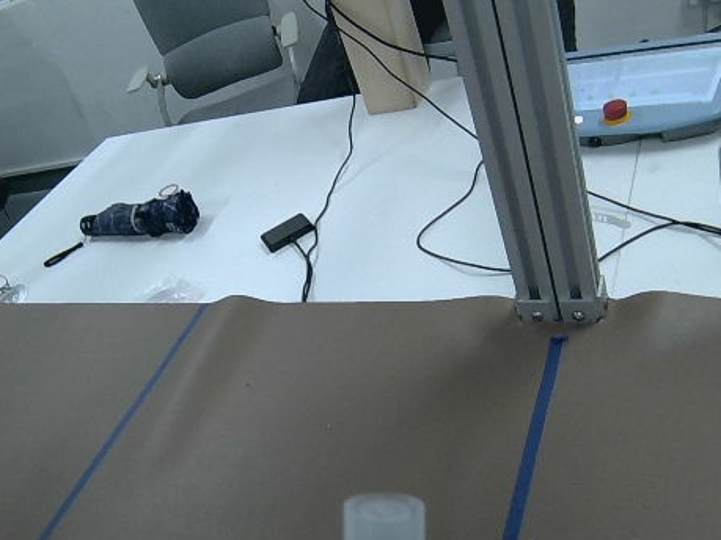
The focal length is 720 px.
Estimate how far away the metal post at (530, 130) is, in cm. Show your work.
Physical span ~ 6.2 cm
Opposite edges: (479, 141), (571, 122)
Apparent span = sqrt((571 - 479)**2 + (141 - 122)**2) = 94 px
Distance = focal length * physical span / apparent span = 720 * 6.2 / 94 = 47.5 cm
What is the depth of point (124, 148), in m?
1.61
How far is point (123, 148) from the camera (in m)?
1.62
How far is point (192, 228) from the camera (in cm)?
120.5
